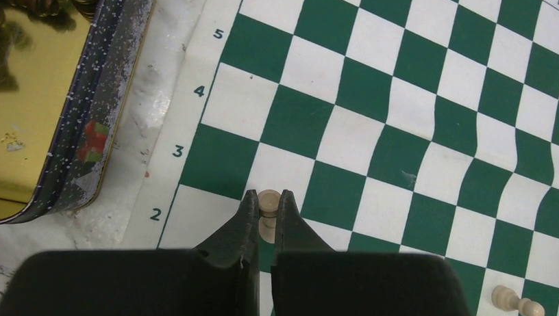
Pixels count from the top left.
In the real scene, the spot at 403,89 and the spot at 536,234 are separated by 6.2in, point to point.
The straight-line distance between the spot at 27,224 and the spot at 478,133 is 11.3in.
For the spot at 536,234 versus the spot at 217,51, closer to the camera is the spot at 217,51.
